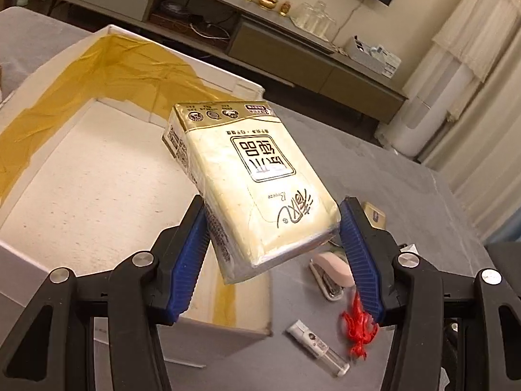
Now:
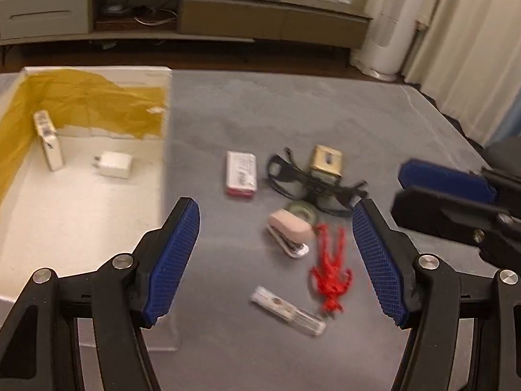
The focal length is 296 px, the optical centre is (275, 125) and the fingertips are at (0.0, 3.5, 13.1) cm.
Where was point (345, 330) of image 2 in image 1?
[363, 375]
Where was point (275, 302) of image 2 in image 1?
[310, 338]
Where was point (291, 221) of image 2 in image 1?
[339, 264]
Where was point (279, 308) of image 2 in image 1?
[313, 344]
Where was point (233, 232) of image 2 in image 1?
[278, 261]
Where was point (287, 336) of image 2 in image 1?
[312, 372]
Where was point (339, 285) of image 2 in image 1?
[367, 334]
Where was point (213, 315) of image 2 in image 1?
[248, 339]
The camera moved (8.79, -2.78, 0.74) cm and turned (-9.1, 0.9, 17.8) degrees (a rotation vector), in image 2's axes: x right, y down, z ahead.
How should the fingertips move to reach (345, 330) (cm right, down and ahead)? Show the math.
In image 1: (363, 375)
Lens distortion: too large to triangulate
Depth ≈ 25.4 cm
Right of the camera ≈ 7.4 cm
Down from the camera ≈ 21.8 cm
Offset = (right, down, depth) - fingertips = (7.4, 21.8, 25.4) - (0.0, 3.5, 13.1) = (7.4, 18.3, 12.3) cm
Would the fingertips close on that exact spot? no
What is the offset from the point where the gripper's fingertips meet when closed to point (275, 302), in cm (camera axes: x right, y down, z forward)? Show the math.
In image 1: (310, 338)
Lens distortion: too large to triangulate
Depth ≈ 26.6 cm
Right of the camera ≈ 0.0 cm
Down from the camera ≈ 18.3 cm
Offset = (right, down, depth) - fingertips = (0.0, 18.3, 26.6) - (0.0, 3.5, 13.1) = (0.0, 14.8, 13.5) cm
Would the fingertips close on that exact spot? no
